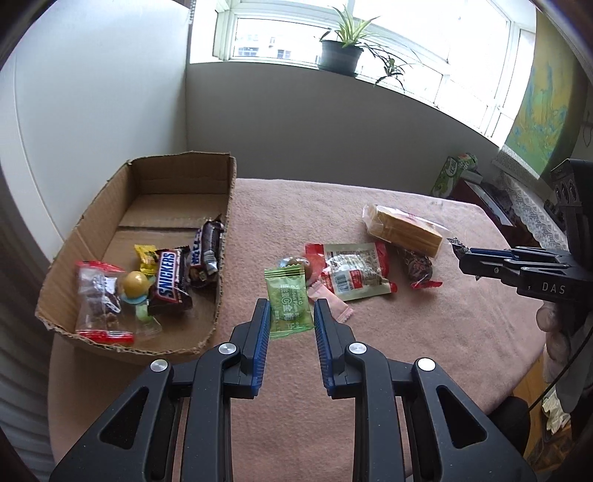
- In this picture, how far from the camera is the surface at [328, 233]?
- It's roughly 0.299 m from the lens.
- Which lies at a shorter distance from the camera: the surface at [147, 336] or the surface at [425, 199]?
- Pretty sure it's the surface at [147, 336].
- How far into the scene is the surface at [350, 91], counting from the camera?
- I'd estimate 0.629 m.
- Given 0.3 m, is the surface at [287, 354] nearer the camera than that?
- yes
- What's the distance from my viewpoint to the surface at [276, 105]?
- It's about 0.649 m away.
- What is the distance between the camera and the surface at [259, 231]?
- Around 0.282 m.
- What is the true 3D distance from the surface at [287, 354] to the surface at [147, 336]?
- I'd say 0.123 m.
